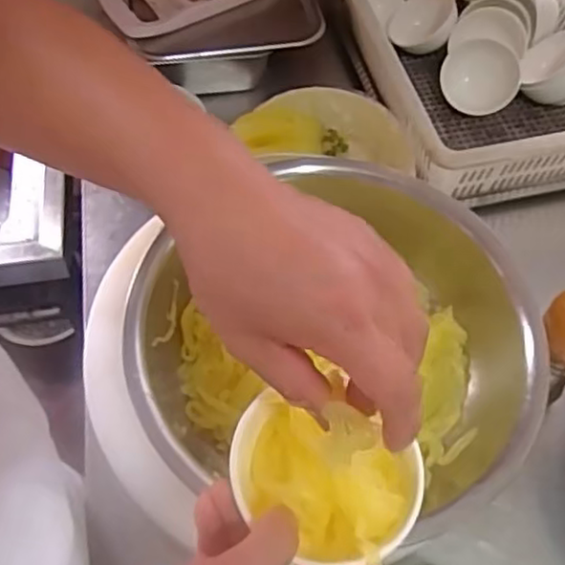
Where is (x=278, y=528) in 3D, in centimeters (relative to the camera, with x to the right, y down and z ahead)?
(-0.3, 13.5, 39.2)

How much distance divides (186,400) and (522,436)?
1.042ft

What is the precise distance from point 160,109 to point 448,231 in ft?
1.657

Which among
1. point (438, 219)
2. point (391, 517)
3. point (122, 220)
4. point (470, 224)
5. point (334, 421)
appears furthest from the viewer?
point (122, 220)

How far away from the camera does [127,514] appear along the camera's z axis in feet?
2.367

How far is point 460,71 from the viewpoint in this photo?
998 mm

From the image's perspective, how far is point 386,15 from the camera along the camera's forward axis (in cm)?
111.5

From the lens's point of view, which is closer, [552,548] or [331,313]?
[331,313]

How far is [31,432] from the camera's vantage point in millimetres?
431

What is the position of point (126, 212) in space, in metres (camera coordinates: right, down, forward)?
(-0.220, -0.100, 0.928)

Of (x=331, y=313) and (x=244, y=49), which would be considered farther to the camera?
(x=244, y=49)

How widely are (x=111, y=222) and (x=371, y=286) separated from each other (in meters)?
0.671

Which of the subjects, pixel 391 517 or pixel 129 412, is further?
pixel 129 412

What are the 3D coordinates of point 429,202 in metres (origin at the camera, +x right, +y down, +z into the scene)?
(0.158, -0.088, 0.715)

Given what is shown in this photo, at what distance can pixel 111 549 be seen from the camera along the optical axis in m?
0.714

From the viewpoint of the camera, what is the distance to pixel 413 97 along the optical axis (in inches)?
35.28

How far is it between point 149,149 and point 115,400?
44.6 centimetres

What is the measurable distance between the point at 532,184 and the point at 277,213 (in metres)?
0.733

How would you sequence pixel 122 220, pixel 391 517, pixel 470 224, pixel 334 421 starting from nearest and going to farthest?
1. pixel 334 421
2. pixel 391 517
3. pixel 470 224
4. pixel 122 220

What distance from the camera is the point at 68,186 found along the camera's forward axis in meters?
0.903

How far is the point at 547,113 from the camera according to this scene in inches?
41.08

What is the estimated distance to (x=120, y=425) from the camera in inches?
27.90

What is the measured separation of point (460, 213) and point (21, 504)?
19.57 inches
